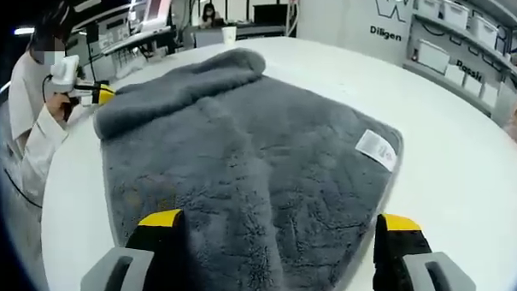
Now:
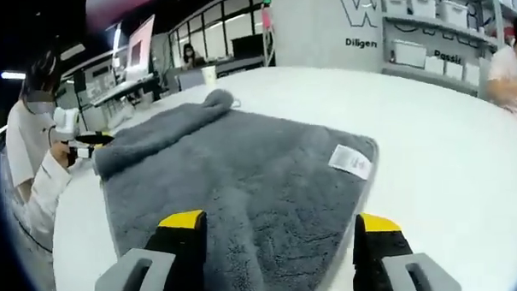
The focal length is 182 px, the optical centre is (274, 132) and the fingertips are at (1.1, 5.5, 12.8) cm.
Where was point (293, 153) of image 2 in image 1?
[321, 129]
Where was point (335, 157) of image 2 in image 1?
[363, 141]
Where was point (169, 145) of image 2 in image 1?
[184, 107]
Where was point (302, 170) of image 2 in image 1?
[329, 149]
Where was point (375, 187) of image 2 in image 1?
[399, 181]
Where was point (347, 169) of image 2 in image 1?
[374, 156]
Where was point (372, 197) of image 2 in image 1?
[395, 190]
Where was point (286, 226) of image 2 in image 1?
[310, 208]
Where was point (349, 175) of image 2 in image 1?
[376, 164]
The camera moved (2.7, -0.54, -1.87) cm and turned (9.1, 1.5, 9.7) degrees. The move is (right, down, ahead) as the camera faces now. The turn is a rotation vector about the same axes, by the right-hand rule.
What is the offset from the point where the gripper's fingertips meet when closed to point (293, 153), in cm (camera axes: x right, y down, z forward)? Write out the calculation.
Same point in image 1: (321, 129)
Lens distortion: small
With the camera's turn undone = (321, 129) rotated by (-9.1, -1.5, -9.7) degrees = (318, 150)
Parallax in x = 318 − 293 = 25 px
Pixels from centre = 318 − 274 = 44 px
Depth = (focal length × move right − pixels from centre × move ahead) ÷ parallax = (182 × 2.7 − 44 × (-1.87)) ÷ 25 = (491.4 − (-82.28)) ÷ 25 = 573.68 ÷ 25 = 22.9 cm
Right of the camera = (x − centre x) × depth ÷ focal length = (293 − 274) × 22.9 ÷ 182 = 2.4 cm
Down from the camera = (y − centre y) × depth ÷ focal length = (153 − 132) × 22.9 ÷ 182 = 2.6 cm
From the fingertips = (right, down, depth) − fingertips = (2.4, 2.6, 22.9) − (1.1, 5.5, 12.8) = (1.3, -2.9, 10.1) cm
Would closing now pinch that exact spot? no
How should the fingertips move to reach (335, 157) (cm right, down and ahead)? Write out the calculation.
Same point in image 1: (363, 141)
Lens distortion: too large to triangulate
Depth ≈ 21.5 cm
Right of the camera ≈ 7.5 cm
Down from the camera ≈ 3.0 cm
From the fingertips = (right, down, depth) − fingertips = (7.5, 3.0, 21.5) − (1.1, 5.5, 12.8) = (6.4, -2.5, 8.7) cm
Would closing now pinch that exact spot? no
